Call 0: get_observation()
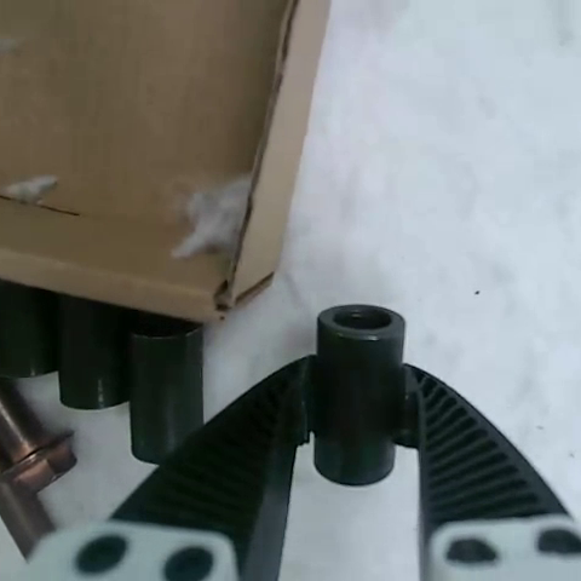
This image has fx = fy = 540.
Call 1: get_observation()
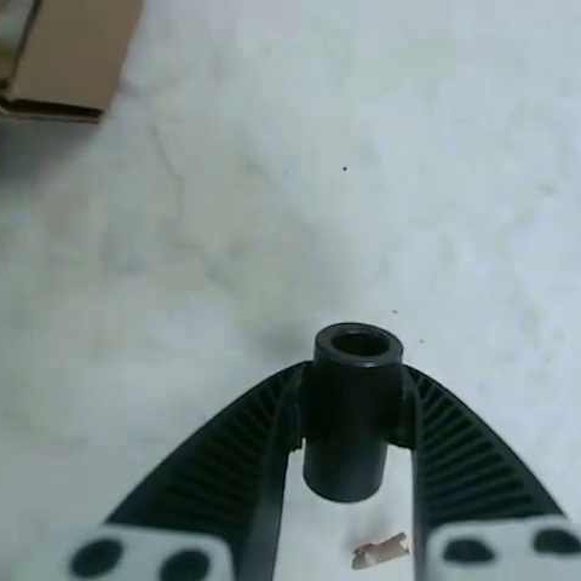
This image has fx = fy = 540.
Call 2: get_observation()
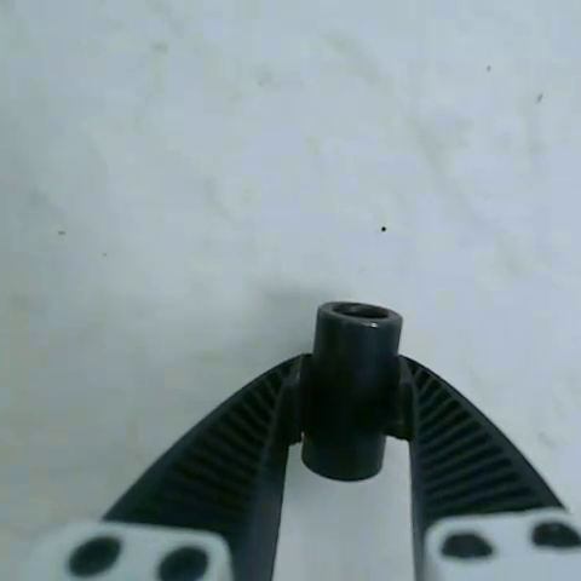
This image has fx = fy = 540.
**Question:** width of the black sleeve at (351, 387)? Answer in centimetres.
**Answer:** 1.9

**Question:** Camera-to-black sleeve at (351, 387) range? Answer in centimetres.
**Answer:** 11.5

